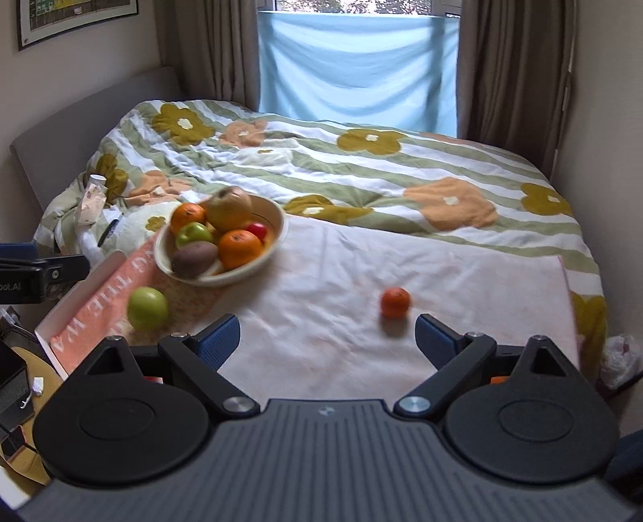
Pulling the green apple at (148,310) toward the side edge of the photo it's farthest from: right or left?
Answer:
Right.
To put the green apple dead centre, is aiming the camera a bit more to the right the correct fix?
Answer:
No.
